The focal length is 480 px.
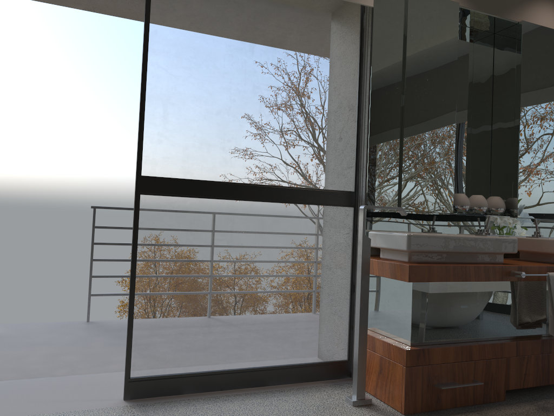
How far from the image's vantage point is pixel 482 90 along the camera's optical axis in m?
3.40

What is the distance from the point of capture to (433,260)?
248 cm

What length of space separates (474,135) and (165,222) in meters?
2.95

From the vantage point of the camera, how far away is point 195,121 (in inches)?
194

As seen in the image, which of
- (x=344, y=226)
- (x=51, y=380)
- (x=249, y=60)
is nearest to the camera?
(x=51, y=380)

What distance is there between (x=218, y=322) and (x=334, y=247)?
2.54 meters

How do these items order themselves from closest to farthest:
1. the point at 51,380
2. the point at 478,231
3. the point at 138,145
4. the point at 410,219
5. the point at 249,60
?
the point at 138,145 → the point at 51,380 → the point at 410,219 → the point at 478,231 → the point at 249,60

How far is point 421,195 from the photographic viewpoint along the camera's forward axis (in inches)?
113

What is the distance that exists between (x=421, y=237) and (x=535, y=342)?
0.92 m

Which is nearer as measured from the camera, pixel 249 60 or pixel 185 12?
pixel 249 60

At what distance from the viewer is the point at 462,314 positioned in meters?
2.48

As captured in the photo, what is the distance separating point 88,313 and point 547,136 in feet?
12.2

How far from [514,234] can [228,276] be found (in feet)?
18.1

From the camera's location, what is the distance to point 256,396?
2.43 metres

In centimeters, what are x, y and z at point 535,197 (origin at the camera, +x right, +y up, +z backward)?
(175, 4, -325)

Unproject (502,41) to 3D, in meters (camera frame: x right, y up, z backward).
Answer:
(1.59, 1.14, -3.38)

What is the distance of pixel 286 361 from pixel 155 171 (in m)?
3.29

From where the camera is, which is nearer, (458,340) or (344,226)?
(458,340)

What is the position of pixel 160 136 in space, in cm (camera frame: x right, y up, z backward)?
(-117, 67, -482)

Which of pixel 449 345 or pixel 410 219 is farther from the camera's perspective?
pixel 410 219

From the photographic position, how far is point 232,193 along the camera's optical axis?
99.5 inches

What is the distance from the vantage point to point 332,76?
7.49m

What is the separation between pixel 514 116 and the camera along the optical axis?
3253mm
